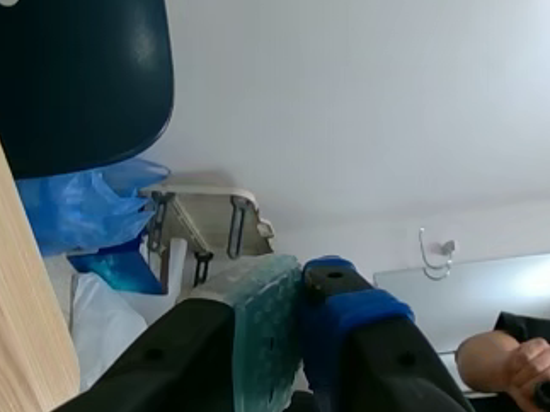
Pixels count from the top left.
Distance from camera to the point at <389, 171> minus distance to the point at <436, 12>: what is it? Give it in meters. Around 0.63 metres deeper.
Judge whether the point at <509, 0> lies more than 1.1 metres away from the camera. yes
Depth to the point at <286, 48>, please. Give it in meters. The depth is 1.58 metres.
